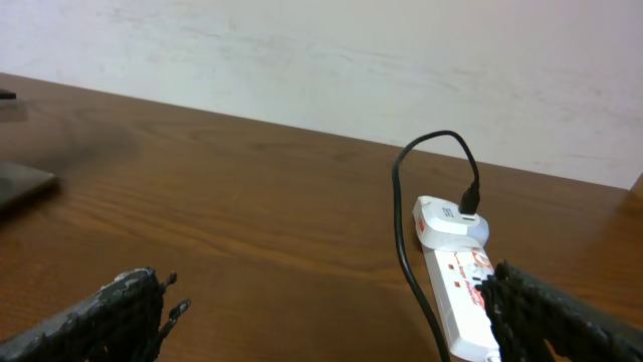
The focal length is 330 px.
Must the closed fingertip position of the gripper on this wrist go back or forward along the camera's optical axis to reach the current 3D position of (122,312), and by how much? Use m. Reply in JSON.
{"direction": "back", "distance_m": 0.018}

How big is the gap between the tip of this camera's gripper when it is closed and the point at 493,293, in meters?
0.05

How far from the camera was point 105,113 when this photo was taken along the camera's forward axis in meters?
0.55

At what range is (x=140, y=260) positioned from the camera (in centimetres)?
29.9

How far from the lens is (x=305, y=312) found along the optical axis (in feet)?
0.92

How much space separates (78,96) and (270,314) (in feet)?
1.90

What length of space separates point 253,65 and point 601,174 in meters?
0.68

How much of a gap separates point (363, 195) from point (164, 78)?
0.43 m

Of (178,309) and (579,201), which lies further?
(579,201)

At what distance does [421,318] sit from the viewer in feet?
0.95

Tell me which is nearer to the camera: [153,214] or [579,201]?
[153,214]

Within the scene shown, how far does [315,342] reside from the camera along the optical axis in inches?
10.10

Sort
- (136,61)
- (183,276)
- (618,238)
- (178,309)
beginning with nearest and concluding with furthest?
(178,309) < (183,276) < (618,238) < (136,61)

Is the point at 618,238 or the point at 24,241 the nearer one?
the point at 24,241

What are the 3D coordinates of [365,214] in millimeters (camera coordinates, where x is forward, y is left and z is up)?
(413, -59, -44)

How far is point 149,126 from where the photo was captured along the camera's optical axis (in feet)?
1.76

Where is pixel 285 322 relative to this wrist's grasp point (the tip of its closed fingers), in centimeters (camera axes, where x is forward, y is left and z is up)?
(17.3, 2.7, -8.3)

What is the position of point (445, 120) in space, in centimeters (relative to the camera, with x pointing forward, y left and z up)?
(59.3, -23.2, 10.8)

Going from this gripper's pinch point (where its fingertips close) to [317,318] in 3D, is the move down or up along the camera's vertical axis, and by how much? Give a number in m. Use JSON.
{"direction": "down", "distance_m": 0.082}

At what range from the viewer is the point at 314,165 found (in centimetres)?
50.4

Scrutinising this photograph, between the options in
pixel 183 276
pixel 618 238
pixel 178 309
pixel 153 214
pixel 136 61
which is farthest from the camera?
pixel 136 61

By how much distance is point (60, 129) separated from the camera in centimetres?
48.3

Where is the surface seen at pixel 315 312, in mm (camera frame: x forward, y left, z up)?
(281, 2, -114)

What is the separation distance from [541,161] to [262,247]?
566 mm

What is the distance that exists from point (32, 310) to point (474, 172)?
1.924ft

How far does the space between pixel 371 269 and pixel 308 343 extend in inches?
4.13

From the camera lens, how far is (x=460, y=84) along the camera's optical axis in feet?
1.84
